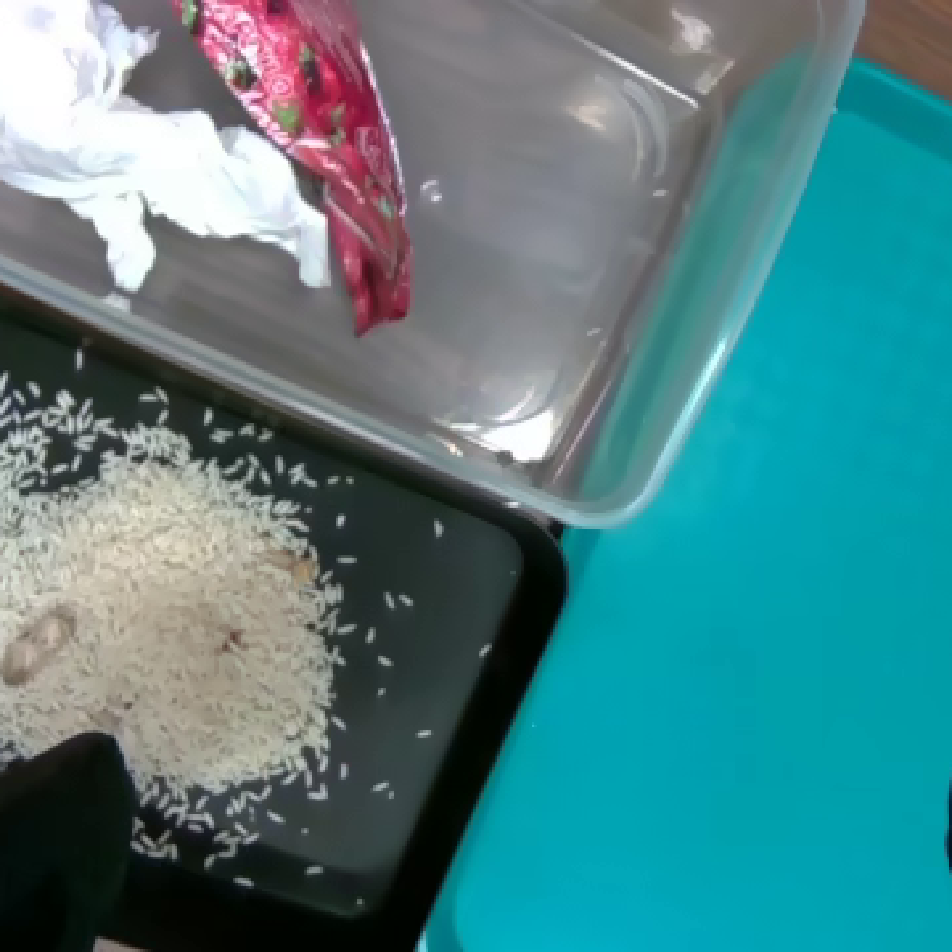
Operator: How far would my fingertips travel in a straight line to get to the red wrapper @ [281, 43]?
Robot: The red wrapper @ [281, 43] is 27 cm away.
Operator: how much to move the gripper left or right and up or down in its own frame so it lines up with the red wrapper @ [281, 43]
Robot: The alignment correction needed for the red wrapper @ [281, 43] in the end effector's frame is 9 cm to the left and 8 cm up.
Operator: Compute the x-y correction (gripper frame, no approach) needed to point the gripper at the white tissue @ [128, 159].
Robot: Go 14 cm to the left and 4 cm up.
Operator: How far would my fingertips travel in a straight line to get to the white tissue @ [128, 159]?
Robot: The white tissue @ [128, 159] is 26 cm away.
